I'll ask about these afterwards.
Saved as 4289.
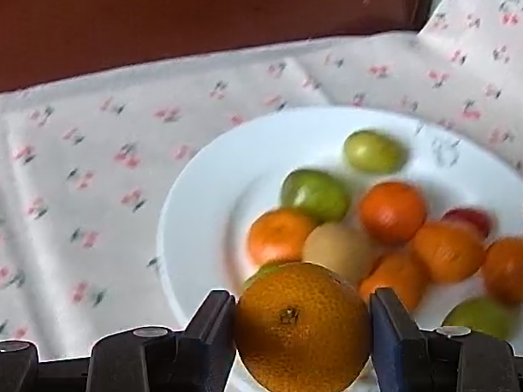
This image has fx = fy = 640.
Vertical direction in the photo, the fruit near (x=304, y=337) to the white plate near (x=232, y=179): up.
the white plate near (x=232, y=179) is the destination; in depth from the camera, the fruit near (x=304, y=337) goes farther
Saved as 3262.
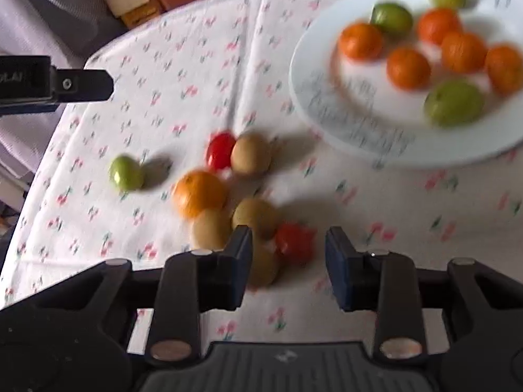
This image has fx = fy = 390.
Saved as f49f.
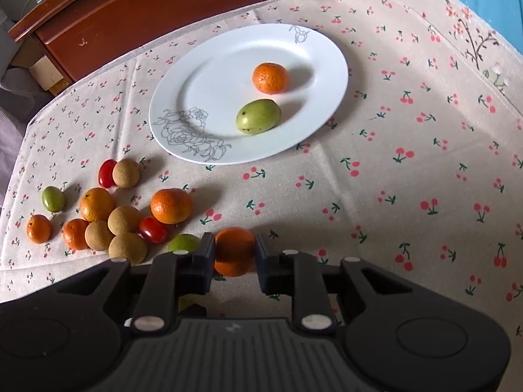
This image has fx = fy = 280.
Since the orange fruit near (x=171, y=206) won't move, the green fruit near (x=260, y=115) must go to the left in the image to meet it.
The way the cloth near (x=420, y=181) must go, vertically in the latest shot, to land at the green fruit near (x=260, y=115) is up.
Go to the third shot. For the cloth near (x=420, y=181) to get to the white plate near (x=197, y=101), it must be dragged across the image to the left.
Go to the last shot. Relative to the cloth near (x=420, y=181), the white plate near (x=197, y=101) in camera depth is farther.
